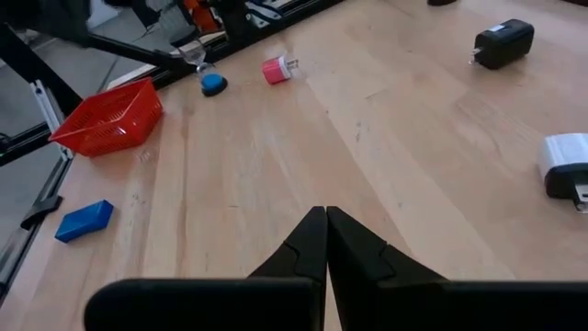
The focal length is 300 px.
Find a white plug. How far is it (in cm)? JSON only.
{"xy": [564, 148], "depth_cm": 19.6}
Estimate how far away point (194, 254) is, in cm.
28.5
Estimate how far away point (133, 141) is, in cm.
46.3
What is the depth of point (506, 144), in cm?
24.6
